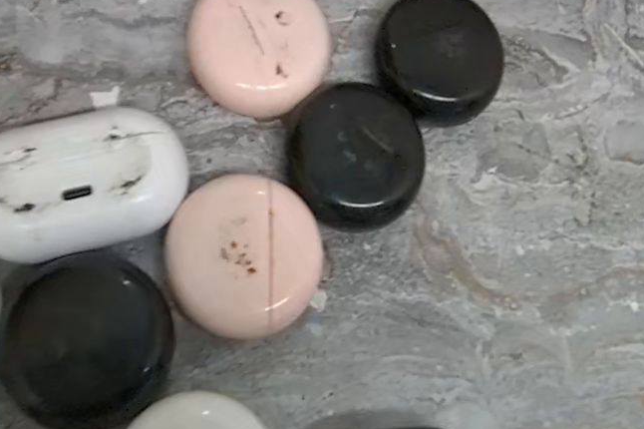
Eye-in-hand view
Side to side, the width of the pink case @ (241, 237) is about 0.047 m.
